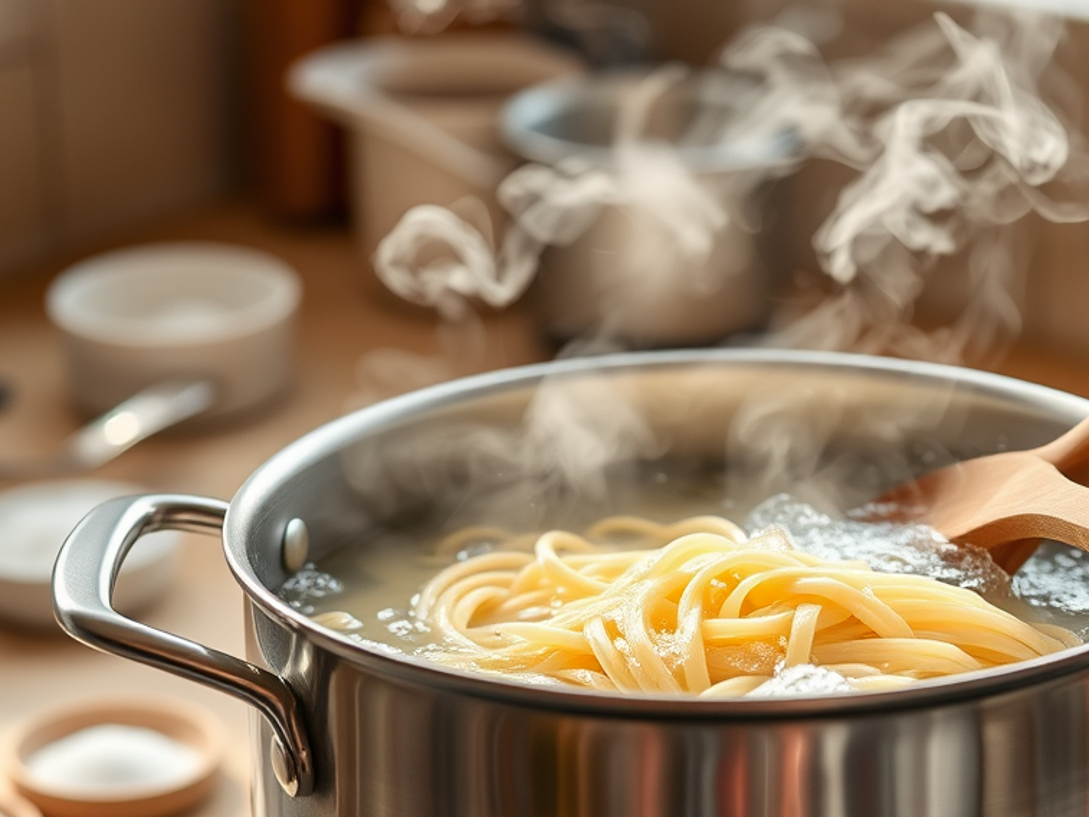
Is pixel x=455, y=437 at a shallower depth than the wooden bowl at x=118, y=797? Yes
Is it more than 0.5 m from the camera to the white salt pile at x=112, y=761? Yes
camera to the stainless steel pot at x=639, y=225 distance pls
Give it in meters. No need to be exact. 1.28
Check whether the distance from the camera to the cooked spaghetti is below 0.59 m. No
What's the distance from my viewpoint to the small white bowl at x=177, y=322 (meters)? No need to be exact. 1.34
